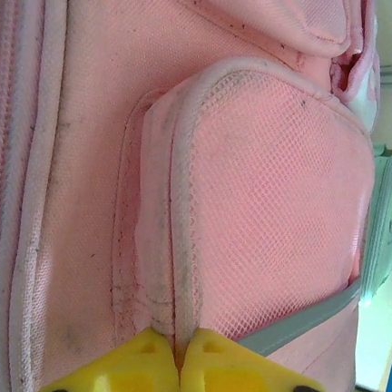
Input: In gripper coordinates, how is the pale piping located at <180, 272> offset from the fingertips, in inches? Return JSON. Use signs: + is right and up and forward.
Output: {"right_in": 0.0, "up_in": 0.8, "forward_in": 0.2}
